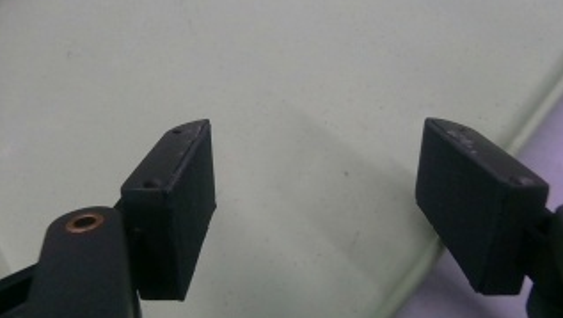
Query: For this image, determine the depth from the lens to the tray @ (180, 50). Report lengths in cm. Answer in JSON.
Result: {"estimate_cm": 18.4}
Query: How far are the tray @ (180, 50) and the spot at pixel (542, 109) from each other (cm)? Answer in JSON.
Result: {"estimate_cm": 14.9}
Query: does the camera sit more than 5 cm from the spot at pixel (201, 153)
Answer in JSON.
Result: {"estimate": true}
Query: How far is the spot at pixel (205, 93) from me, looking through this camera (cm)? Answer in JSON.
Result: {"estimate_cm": 16.6}
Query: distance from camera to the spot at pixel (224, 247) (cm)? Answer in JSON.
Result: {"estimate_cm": 13.2}
